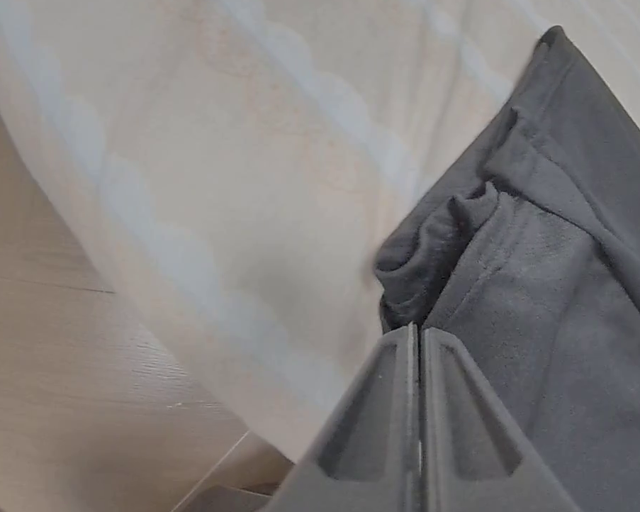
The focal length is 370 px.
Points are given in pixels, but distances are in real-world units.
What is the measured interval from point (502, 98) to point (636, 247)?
11.9 cm

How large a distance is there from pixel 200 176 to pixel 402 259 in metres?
0.072

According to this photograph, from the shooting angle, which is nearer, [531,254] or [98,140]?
[98,140]

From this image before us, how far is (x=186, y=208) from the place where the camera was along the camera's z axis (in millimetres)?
116

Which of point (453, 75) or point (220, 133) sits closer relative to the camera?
point (220, 133)

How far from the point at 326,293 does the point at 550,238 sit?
9.9 cm

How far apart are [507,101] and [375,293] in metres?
0.113

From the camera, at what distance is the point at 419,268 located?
125 mm

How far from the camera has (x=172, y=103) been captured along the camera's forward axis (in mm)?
114

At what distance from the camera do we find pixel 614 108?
15.9cm

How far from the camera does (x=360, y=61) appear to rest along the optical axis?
13.2 cm

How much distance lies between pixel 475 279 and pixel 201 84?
0.388ft

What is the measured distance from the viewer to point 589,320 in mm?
149

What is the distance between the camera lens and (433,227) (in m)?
0.128

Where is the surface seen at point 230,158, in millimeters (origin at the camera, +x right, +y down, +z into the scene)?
(-30, -30, 118)

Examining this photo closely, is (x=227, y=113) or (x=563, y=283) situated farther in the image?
(x=563, y=283)

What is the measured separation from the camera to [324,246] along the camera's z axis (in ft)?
0.403

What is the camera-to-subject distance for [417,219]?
13.0 cm

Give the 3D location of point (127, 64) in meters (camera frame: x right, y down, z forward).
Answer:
(-0.069, -0.059, 0.111)

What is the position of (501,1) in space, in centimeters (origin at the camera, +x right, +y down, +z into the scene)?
(10.1, -14.5, 16.0)

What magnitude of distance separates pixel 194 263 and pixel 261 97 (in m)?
0.059
